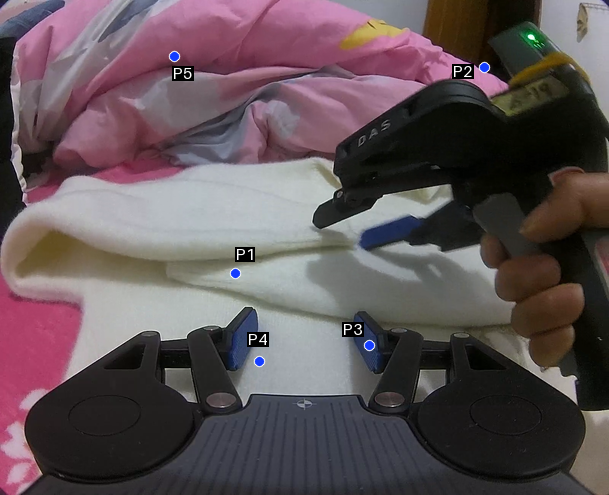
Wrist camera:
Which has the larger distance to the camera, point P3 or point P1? point P1
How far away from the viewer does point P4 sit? around 13.1 cm
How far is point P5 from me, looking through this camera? around 25.4 cm
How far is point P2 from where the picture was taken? around 174.0 cm
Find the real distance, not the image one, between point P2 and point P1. around 278.1 cm
